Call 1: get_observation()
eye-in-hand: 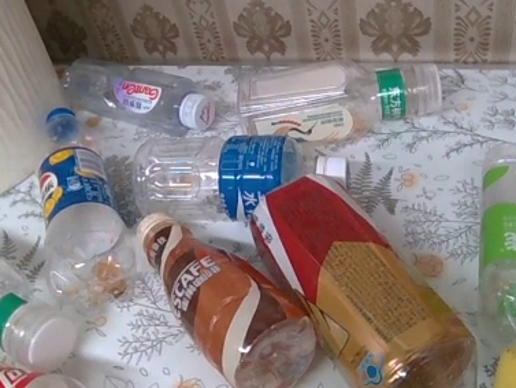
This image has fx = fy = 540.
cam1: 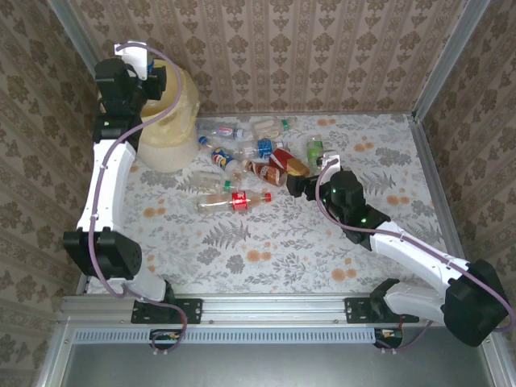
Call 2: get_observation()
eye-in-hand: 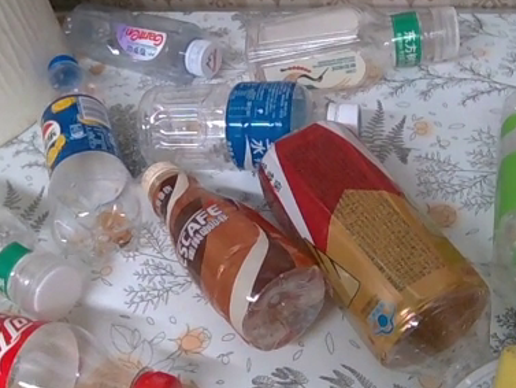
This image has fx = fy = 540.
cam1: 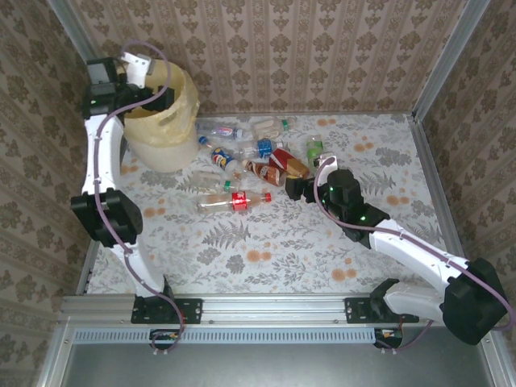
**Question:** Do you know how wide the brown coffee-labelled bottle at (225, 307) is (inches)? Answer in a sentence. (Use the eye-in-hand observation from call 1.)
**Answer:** I'd put it at 2.1 inches.

